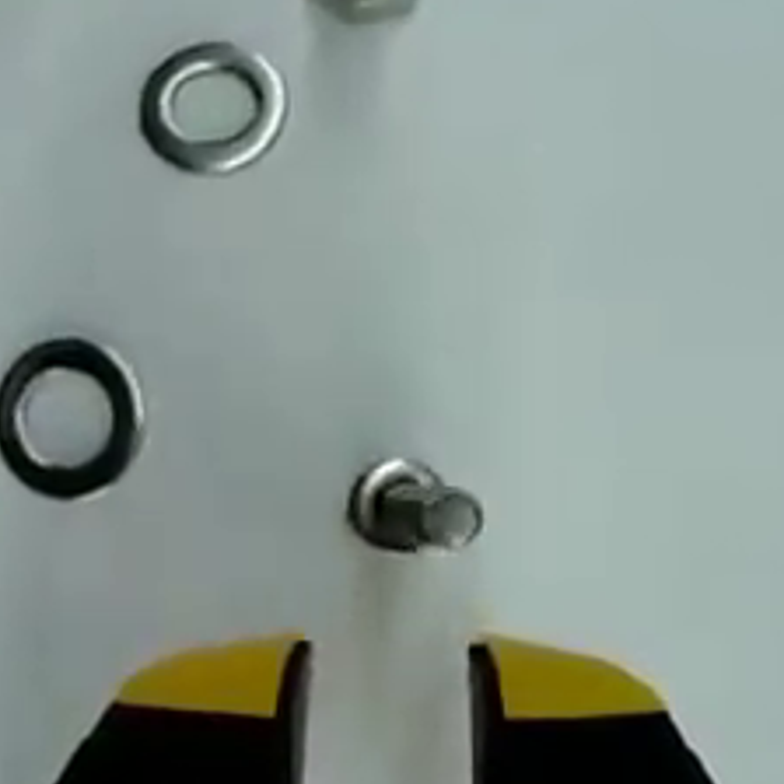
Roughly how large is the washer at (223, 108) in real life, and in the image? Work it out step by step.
Actual size ≈ 3.5 cm
Endpoints: (141, 108), (285, 108)
Size in pixels = 285 - 141 = 144 px
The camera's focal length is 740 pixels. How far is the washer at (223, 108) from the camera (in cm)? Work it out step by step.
Depth = focal length × actual size / size in pixels = 740 × 3.5 / 144 = 18.0 cm
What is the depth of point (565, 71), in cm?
18.6
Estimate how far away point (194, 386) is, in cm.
15.9
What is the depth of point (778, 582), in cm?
16.2
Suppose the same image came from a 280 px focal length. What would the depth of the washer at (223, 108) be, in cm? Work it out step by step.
Depth = focal length × actual size / size in pixels = 280 × 3.5 / 144 = 6.8 cm
